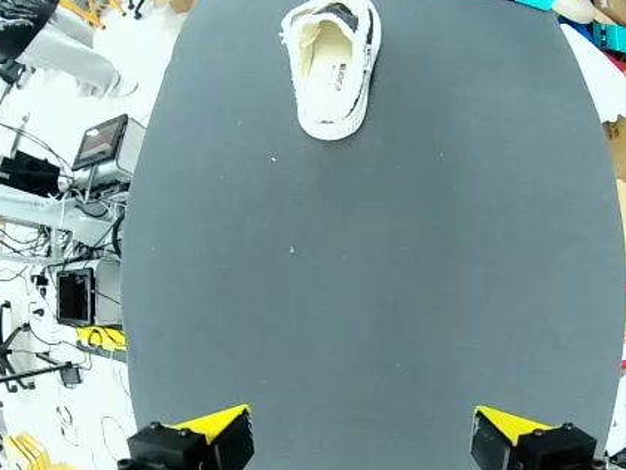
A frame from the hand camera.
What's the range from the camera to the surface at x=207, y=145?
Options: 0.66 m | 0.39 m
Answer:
0.39 m
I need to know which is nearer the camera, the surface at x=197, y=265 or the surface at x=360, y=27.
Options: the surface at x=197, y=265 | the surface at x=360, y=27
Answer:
the surface at x=360, y=27
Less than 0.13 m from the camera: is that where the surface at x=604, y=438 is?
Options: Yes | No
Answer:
No
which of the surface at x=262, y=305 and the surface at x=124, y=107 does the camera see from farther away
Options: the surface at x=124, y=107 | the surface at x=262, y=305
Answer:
the surface at x=124, y=107
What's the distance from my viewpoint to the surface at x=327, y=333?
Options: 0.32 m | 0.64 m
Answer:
0.32 m
